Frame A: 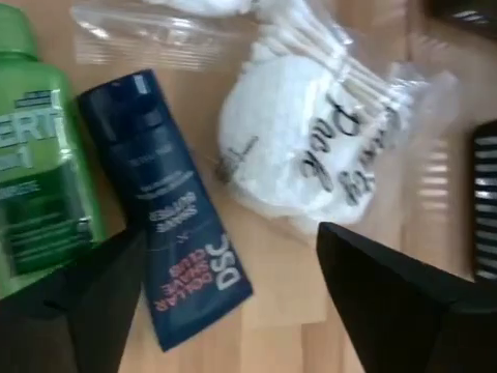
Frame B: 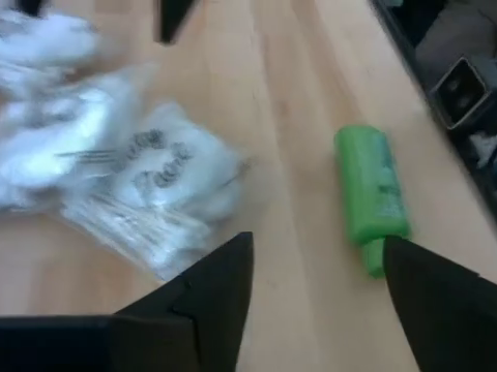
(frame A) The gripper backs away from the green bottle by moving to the right.
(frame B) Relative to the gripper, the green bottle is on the right.
